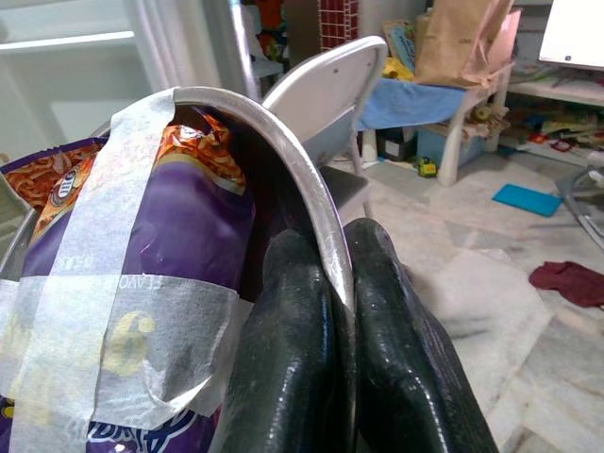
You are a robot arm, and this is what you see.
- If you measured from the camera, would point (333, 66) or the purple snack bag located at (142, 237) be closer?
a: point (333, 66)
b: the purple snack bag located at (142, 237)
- b
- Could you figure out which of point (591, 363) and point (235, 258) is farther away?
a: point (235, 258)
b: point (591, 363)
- b
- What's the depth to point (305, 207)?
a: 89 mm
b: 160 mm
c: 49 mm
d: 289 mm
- a
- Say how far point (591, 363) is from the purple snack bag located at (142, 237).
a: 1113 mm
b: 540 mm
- a
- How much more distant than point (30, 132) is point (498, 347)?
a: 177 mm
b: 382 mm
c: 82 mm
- b
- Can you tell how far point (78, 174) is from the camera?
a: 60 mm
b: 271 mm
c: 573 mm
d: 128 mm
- d
